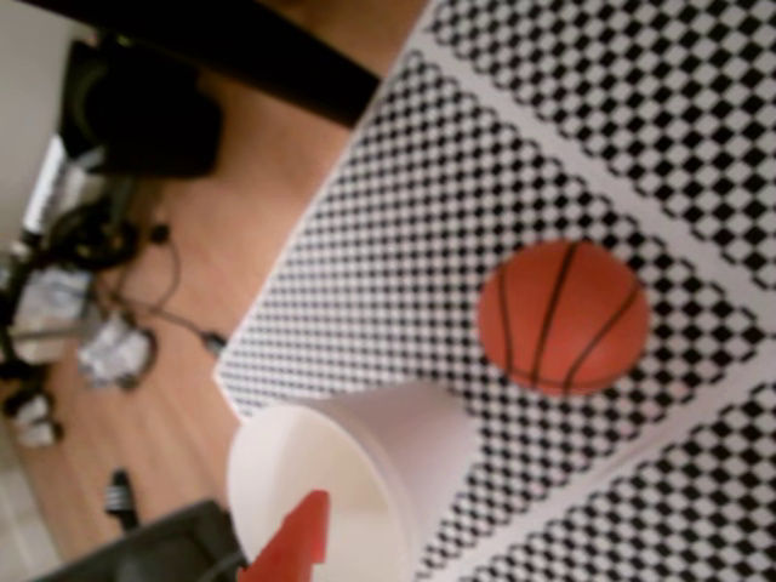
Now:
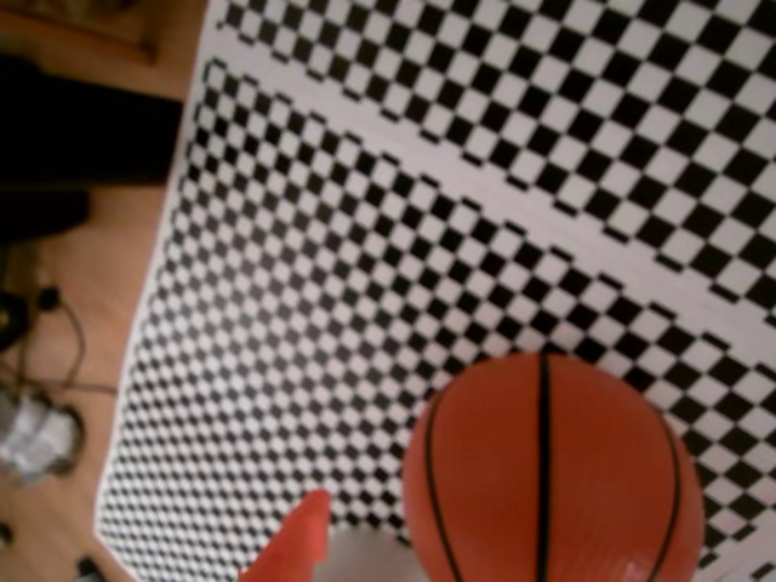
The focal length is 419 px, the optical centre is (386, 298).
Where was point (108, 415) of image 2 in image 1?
[181, 345]
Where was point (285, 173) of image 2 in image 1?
[438, 132]
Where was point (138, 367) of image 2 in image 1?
[294, 252]
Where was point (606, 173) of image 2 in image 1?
[641, 158]
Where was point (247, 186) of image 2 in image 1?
[410, 137]
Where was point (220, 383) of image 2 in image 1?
[350, 268]
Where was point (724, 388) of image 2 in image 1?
[688, 301]
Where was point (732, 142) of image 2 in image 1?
[717, 149]
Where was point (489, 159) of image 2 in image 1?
[571, 139]
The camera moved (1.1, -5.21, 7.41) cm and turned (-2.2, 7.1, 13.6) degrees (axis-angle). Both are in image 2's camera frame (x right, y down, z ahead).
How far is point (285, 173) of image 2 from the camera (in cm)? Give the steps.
Same point in image 1: (438, 132)
Lens distortion: small
Without the rotation = (438, 132) rotated by (2.2, -7.1, -13.6) degrees = (344, 112)
Shift in y = 112 - 173 = -61 px
Pixels from centre = 112 - 298 = -186 px
Depth = (focal length × move down - pixels from centre × move ahead) / shift = (419 × (-5.21) - (-186) × 7.41) / (-61) = (-2182.99 - (-1378.26)) / (-61) = -804.73 / (-61) = 13.2 cm
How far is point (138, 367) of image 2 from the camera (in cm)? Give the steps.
Same point in image 1: (294, 252)
Lens distortion: small
Without the rotation = (294, 252) rotated by (2.2, -7.1, -13.6) degrees = (227, 264)
Shift in y = 264 - 367 = -103 px
Pixels from centre = 264 - 298 = -34 px
Depth = (focal length × move down - pixels from centre × move ahead) / shift = (419 × (-5.21) - (-34) × 7.41) / (-103) = (-2182.99 - (-251.94)) / (-103) = -1931.05 / (-103) = 18.7 cm
